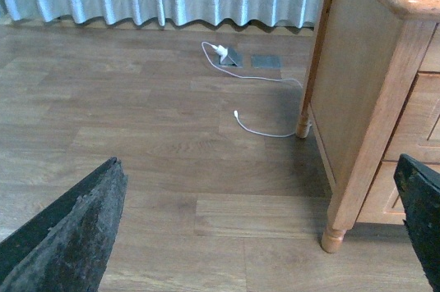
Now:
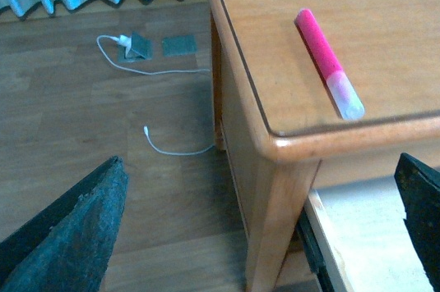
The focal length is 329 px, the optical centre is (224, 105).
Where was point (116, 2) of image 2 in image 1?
[215, 24]
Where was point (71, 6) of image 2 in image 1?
[179, 23]
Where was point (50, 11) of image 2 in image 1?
[162, 24]
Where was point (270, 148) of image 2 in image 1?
[405, 2]
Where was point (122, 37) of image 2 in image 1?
[220, 47]
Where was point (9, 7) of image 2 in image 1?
[130, 18]
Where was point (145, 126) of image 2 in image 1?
[235, 111]
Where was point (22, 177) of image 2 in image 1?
[133, 128]
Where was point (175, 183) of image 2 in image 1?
[259, 154]
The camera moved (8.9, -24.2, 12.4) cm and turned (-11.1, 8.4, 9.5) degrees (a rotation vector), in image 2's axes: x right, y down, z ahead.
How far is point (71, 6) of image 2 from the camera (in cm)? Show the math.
In image 1: (179, 23)
Lens distortion: small
Without the rotation = (179, 23) rotated by (11.1, -8.4, -9.5) degrees = (103, -39)
Disparity in y = -39 - 6 = -45 px
Pixels from centre = -39 - 105 = -144 px
Depth = (focal length · move down - pixels from centre · move ahead) / disparity = (329 · (-24.2) - (-144) · 12.4) / (-45) = (-7961.8 - (-1785.6)) / (-45) = -6176.2 / (-45) = 137.2 cm
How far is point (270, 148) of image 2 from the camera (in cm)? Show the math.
In image 1: (405, 2)
Lens distortion: small
Without the rotation = (405, 2) rotated by (11.1, -8.4, -9.5) degrees = (335, -90)
Disparity in y = -90 - 148 = -238 px
Pixels from centre = -90 - 105 = -195 px
Depth = (focal length · move down - pixels from centre · move ahead) / disparity = (329 · (-24.2) - (-195) · 12.4) / (-238) = (-7961.8 - (-2418)) / (-238) = -5543.8 / (-238) = 23.3 cm
